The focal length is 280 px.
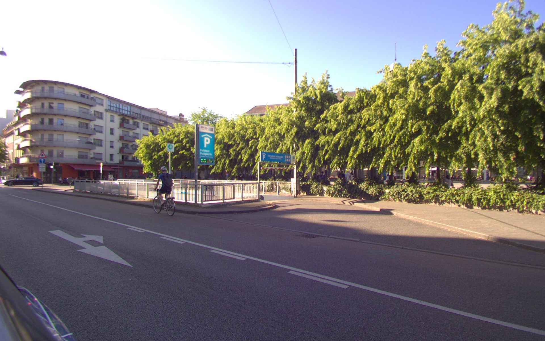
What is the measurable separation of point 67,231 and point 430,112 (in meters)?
14.3

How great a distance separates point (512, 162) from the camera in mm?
10827

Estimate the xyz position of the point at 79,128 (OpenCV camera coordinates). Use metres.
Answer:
(-36.80, -7.70, 55.22)

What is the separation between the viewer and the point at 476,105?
35.8ft

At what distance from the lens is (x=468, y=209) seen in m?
11.8

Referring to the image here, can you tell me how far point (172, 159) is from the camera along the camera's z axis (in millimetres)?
33218

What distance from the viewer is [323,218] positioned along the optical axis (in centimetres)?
1039

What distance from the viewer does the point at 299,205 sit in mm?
15422

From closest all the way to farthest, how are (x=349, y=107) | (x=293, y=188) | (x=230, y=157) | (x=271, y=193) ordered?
(x=349, y=107) → (x=293, y=188) → (x=271, y=193) → (x=230, y=157)

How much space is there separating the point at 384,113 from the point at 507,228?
8.33 metres

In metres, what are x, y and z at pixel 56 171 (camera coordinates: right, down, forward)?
(-38.97, 0.31, 52.13)

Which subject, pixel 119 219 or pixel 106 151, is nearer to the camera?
pixel 119 219

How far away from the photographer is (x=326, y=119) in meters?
19.1

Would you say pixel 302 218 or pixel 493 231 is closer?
pixel 493 231

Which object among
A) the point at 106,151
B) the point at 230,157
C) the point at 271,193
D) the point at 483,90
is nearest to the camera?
the point at 483,90

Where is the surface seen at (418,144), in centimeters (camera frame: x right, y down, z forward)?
(679, -111, 1277)

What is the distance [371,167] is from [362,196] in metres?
2.35

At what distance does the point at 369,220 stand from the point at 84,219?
1014 cm

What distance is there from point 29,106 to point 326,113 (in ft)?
206

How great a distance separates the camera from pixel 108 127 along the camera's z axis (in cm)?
6142

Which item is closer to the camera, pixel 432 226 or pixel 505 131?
pixel 432 226

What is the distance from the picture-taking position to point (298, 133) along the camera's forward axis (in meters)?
19.8

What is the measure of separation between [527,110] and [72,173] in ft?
209
